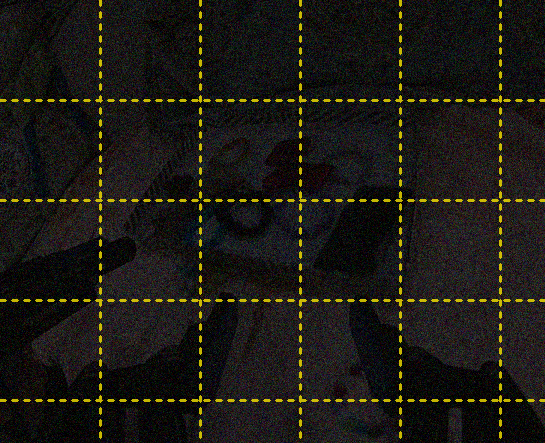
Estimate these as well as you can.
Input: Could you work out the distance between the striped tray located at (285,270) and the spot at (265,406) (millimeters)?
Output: 111
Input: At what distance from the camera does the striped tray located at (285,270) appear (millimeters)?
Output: 222
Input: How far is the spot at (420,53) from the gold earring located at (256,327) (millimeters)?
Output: 406
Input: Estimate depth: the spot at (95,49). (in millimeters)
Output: 534
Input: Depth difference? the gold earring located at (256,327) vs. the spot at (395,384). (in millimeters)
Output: 161
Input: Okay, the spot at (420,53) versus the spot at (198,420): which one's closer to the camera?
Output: spot at (198,420)
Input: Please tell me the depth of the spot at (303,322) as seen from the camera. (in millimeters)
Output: 213
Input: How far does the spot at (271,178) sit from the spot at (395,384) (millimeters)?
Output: 269
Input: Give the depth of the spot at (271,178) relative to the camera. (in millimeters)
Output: 311
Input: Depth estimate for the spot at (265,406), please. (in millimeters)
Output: 174
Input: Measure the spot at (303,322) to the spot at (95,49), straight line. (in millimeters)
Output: 828
